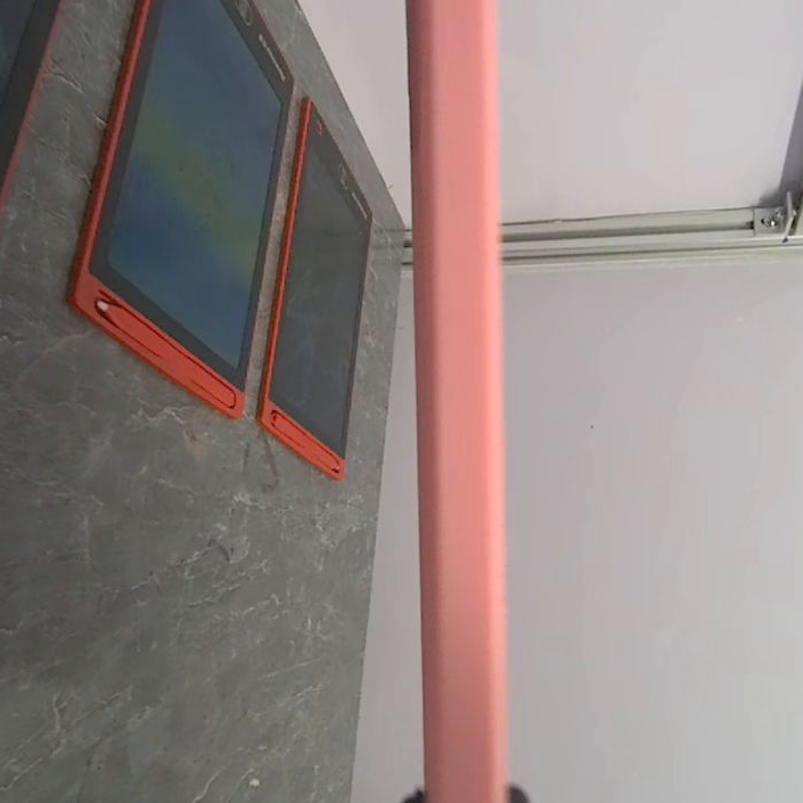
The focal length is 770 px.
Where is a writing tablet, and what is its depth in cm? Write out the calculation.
Pixel: (328, 213)
Endpoints: (300, 454), (336, 142)
Span in pixels = sqrt((336 - 300)**2 + (454 - 142)**2) = 314 px
Physical span ~ 22.7 cm
Distance from the camera = focal length * physical span / span in pixels = 770 * 22.7 / 314 = 55.7 cm
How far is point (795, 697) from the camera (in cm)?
64.8
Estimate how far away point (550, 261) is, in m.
0.803
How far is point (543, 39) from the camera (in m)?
0.574
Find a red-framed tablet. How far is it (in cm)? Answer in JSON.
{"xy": [175, 236], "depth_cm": 37.7}
